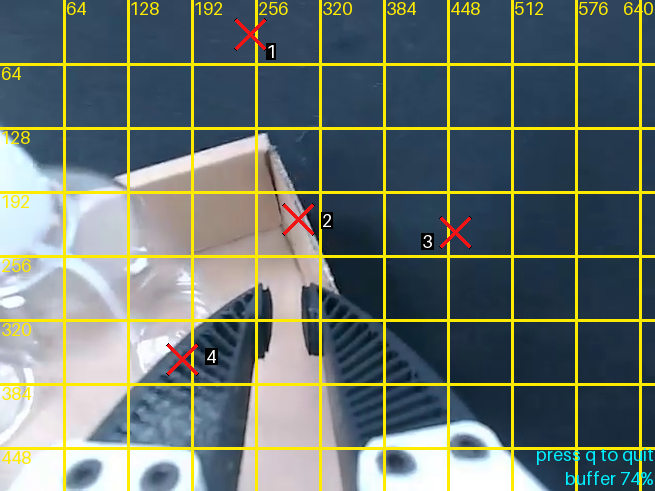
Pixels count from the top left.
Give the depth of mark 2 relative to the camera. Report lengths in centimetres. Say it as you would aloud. Fourteen centimetres
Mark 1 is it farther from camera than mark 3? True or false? True
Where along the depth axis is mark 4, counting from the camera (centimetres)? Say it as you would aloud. Ten centimetres
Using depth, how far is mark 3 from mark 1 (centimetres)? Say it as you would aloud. Fourteen centimetres
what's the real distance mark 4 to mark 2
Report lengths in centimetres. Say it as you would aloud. Six centimetres
